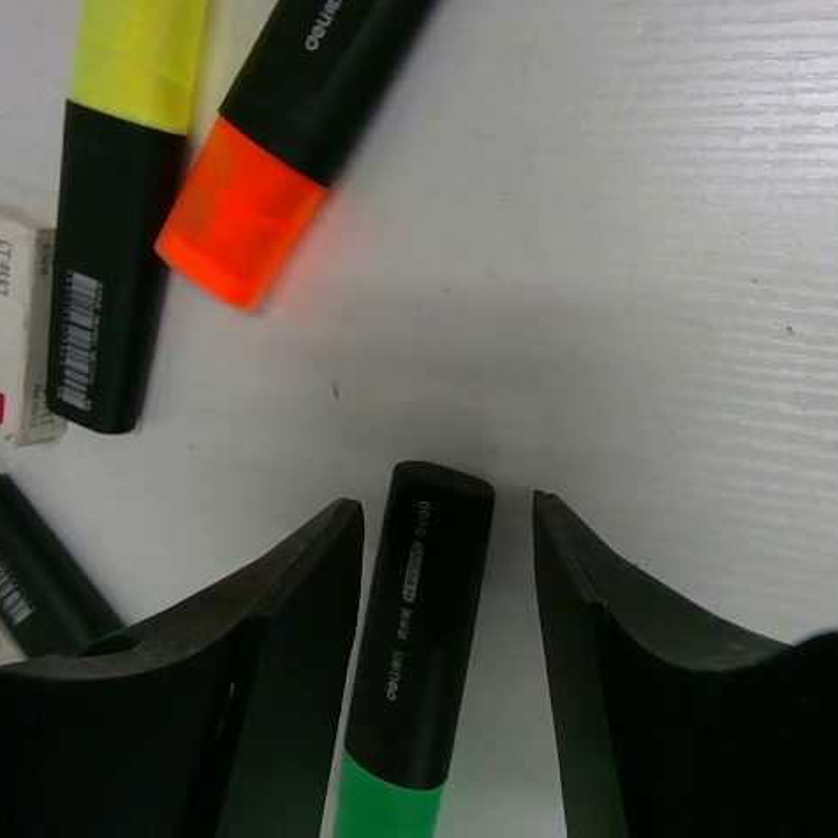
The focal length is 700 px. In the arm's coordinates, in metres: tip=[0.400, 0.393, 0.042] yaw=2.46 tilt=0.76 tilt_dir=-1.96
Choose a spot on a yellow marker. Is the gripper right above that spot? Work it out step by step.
Yellow marker: at (129, 106)
Where the gripper would land: (447, 510)
Error right in the picture ≈ -0.063 m
Error up in the picture ≈ 0.085 m
Picture right, in the arm's axes = (cos(yaw), sin(yaw)) = (cos(2.46), sin(2.46)) = (-0.777, 0.630)
Picture up, in the arm's axes = (-sin(yaw), cos(yaw)) = (-0.630, -0.777)
Move = error right × picture right + error up × picture up = -0.063 × (-0.777, 0.630) + 0.085 × (-0.630, -0.777) = (-0.005, -0.106) m
Goal = tip + move = (0.400, 0.393) + (-0.005, -0.106) = (0.395, 0.287) m
Distance to move = √((-0.005)² + (-0.106)²) = 0.106 m
Lined up (within 0.02 m)? 0.106 ≥ 0.02, so no
